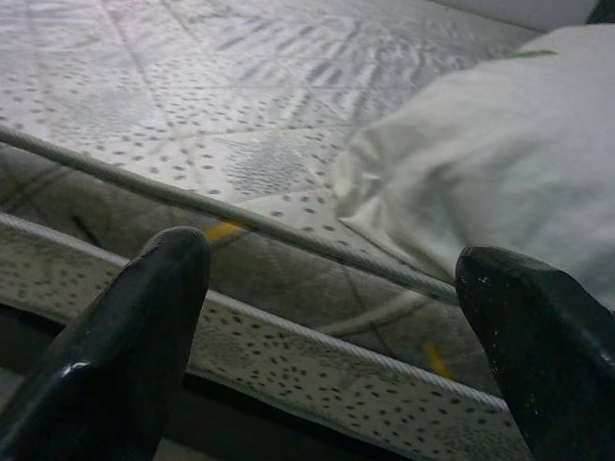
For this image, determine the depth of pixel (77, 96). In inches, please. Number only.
14.7

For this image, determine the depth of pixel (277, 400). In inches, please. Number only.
15.1

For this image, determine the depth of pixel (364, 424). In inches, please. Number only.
14.2

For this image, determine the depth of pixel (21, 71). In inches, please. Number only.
15.2

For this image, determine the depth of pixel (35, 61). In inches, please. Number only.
16.0

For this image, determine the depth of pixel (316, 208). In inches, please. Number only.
12.6

